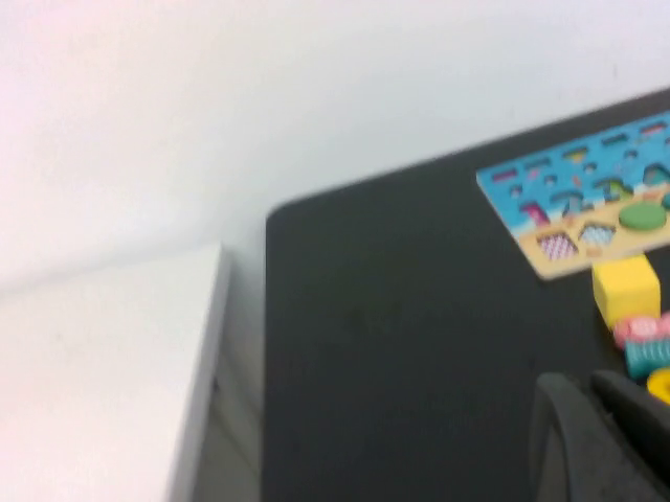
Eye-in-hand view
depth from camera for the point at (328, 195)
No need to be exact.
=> About 72 cm
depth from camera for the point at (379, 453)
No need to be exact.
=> About 41 cm
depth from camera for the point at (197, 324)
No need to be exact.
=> About 60 cm
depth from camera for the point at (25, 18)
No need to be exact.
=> About 61 cm
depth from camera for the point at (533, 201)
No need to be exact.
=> About 59 cm
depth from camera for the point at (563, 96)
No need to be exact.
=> About 71 cm
